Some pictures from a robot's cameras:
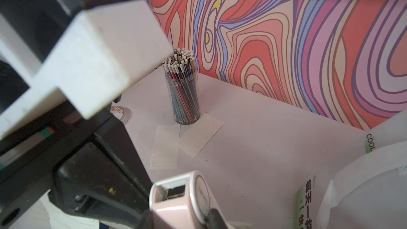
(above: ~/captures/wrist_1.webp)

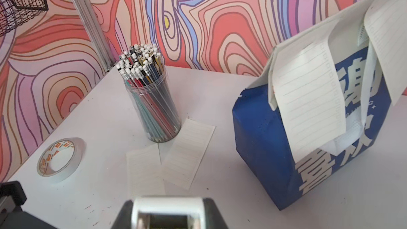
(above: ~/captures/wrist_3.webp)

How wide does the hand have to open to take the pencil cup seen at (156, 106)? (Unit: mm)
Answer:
72
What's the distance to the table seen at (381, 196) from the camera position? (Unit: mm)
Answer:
327
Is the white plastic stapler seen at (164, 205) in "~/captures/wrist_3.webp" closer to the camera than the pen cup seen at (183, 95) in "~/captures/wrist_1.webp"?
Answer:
yes
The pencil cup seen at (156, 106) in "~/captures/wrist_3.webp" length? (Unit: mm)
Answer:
202
